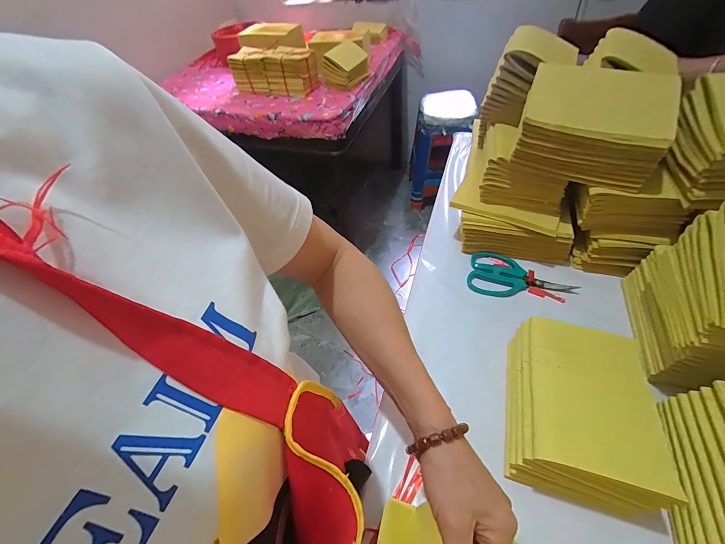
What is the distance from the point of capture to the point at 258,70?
1.30 m

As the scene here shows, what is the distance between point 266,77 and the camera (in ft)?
4.29

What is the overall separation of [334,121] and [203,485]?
48.01 inches

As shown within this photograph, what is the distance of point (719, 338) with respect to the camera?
0.29 meters

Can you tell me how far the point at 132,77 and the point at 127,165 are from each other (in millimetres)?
49

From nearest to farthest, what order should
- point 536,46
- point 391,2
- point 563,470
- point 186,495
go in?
point 186,495 < point 563,470 < point 536,46 < point 391,2

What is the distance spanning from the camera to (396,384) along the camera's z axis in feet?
0.92

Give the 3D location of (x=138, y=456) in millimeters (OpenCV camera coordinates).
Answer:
(-85, 70, 122)

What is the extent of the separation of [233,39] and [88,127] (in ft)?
6.21

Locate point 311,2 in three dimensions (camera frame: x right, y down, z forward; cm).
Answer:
(-29.7, -157.5, 187.2)

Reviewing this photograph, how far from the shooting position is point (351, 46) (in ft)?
4.32

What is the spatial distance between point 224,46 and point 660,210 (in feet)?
6.40

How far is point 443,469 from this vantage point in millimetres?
236

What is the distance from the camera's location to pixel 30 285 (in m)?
0.11

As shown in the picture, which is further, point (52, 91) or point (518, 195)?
point (518, 195)

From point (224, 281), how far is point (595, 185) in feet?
1.57

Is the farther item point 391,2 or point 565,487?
point 391,2

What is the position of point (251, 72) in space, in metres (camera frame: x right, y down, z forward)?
(-0.455, -0.820, 1.318)

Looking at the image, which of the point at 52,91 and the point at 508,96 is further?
the point at 508,96

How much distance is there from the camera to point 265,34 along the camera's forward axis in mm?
1299

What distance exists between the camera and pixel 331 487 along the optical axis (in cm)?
17.2

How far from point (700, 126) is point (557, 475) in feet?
1.58

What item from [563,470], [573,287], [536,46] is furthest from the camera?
[536,46]
